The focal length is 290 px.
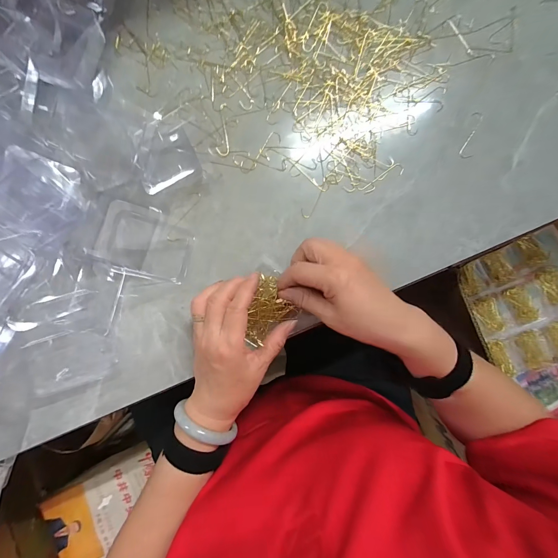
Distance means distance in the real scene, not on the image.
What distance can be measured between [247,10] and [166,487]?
541 mm

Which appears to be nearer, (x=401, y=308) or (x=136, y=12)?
(x=401, y=308)

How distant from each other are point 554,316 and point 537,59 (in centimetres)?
47.6

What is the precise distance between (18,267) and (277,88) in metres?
0.35

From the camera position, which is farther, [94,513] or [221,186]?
[94,513]

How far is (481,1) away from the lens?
38.3 cm

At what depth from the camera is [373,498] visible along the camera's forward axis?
210mm

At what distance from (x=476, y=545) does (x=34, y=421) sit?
39.8cm

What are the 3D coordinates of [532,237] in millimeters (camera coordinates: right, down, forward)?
(530, -87, 607)

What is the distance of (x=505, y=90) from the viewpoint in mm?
377

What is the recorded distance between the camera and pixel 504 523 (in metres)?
0.19

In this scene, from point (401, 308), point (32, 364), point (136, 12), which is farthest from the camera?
point (136, 12)

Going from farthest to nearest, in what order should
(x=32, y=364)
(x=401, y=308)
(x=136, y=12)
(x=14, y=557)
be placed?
(x=14, y=557) > (x=136, y=12) > (x=32, y=364) > (x=401, y=308)

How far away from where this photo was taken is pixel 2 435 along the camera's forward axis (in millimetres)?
300

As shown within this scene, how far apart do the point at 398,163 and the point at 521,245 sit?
1.452ft

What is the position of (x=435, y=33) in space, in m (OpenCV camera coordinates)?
(0.201, -0.316, 0.374)

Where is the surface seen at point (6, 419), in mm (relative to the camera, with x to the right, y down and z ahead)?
(-282, 145, 301)

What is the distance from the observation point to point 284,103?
349 millimetres

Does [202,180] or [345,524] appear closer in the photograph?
[345,524]

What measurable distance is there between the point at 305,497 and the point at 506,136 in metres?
0.46

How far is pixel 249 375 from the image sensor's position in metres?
0.27

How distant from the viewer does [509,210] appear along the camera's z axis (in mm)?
355

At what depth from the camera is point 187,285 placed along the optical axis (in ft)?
1.05
